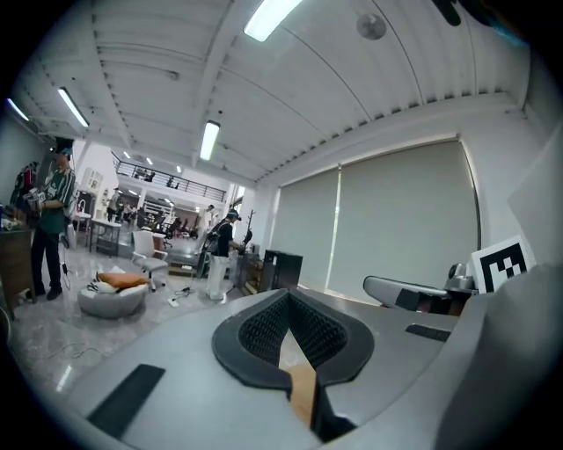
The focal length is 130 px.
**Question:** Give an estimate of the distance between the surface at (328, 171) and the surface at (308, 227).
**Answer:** About 1.05m

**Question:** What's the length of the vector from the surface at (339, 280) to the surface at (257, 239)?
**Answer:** About 2.25m

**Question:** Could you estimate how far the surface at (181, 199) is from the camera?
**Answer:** About 4.29m

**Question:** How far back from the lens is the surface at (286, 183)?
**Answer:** About 3.12m

